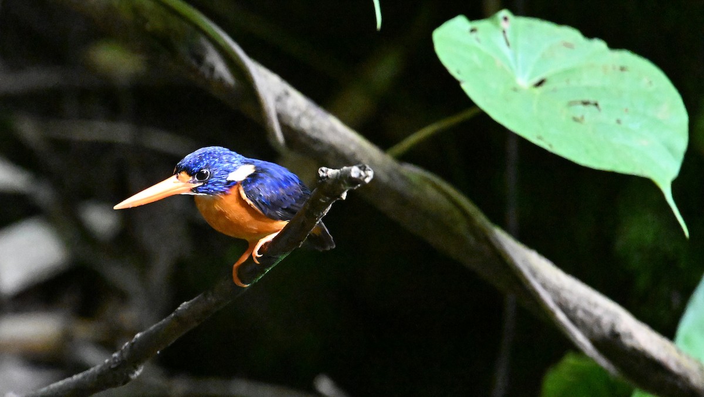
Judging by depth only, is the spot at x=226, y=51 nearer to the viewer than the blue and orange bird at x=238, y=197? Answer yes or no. no
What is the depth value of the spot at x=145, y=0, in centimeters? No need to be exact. 63 centimeters
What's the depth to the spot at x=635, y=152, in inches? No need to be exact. 25 inches
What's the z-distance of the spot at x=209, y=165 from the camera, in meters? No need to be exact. 0.42 meters
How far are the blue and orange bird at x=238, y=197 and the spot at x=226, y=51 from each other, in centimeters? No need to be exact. 24 centimeters
